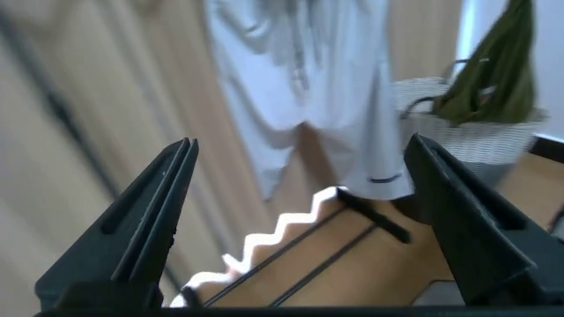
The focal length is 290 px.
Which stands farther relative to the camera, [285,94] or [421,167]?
[285,94]

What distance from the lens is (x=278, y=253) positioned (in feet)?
3.710

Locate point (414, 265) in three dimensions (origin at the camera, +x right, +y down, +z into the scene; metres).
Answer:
(0.458, 0.376, 0.985)

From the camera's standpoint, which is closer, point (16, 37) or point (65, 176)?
point (16, 37)

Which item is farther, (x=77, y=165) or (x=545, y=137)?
(x=545, y=137)

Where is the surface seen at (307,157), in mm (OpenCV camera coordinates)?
(99, 4, 1079)

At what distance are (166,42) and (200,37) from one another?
95 mm

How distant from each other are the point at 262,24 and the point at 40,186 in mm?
678

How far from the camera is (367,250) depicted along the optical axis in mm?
1065

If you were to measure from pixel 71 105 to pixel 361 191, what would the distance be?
853 millimetres

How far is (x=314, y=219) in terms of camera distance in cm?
122.5

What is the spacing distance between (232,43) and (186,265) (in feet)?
2.616

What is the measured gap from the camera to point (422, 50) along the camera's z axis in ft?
4.054

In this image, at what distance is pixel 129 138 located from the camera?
2.552 feet

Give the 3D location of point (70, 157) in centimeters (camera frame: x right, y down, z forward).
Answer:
(-50.5, 0.4, 69.1)

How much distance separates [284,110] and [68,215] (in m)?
0.648

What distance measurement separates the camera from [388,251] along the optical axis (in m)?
1.046

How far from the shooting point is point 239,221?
44.10 inches

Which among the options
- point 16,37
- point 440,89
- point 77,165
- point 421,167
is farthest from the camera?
point 440,89

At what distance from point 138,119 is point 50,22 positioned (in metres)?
0.261

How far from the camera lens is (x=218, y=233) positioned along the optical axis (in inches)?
40.21

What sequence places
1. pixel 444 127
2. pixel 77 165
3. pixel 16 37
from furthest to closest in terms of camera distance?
pixel 444 127
pixel 77 165
pixel 16 37

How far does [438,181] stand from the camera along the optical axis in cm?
12.7
